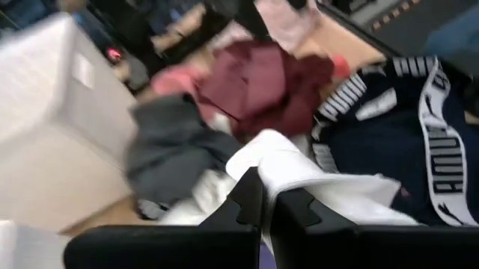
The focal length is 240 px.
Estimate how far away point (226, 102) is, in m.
0.348
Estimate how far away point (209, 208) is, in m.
0.302
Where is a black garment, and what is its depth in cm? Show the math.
Position in the image: (178, 149)
Edges: (128, 178), (203, 121)
Size in the image = √((203 − 128)² + (178 − 121)²) = 94 px
Actual size ≈ 13.2 cm
Distance = focal length × actual size / size in the image = 240 × 13.2 / 94 = 33.7 cm
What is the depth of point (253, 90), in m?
0.357
